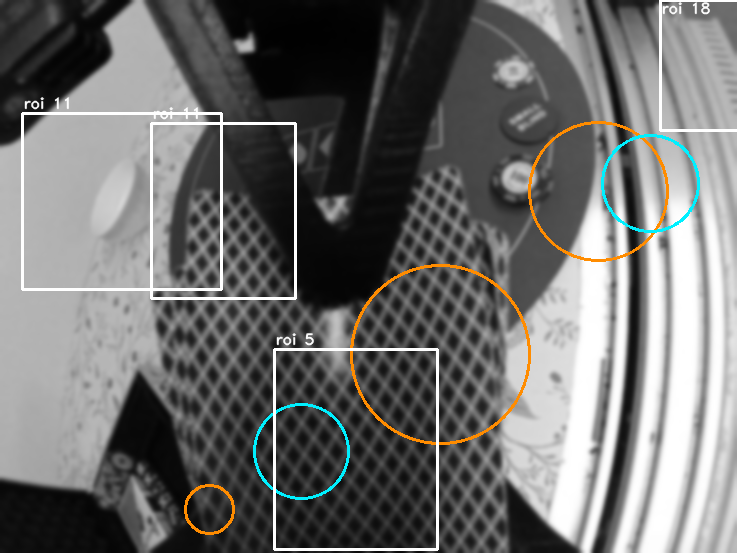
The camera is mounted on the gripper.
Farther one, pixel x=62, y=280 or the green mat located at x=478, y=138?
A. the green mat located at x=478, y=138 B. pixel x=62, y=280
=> B
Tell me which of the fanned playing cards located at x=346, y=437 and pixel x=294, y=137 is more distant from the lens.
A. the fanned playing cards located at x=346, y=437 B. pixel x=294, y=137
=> B
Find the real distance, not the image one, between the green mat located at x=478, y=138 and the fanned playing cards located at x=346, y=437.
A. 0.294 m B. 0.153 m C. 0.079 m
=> A
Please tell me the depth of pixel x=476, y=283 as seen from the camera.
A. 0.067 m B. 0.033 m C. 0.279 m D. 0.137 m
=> A
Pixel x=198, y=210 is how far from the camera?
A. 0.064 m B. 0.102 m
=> A
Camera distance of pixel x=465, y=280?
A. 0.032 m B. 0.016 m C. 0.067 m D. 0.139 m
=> C
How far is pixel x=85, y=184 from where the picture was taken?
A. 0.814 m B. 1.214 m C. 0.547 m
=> C
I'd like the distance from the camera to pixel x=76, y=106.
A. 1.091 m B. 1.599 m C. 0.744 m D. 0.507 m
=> D
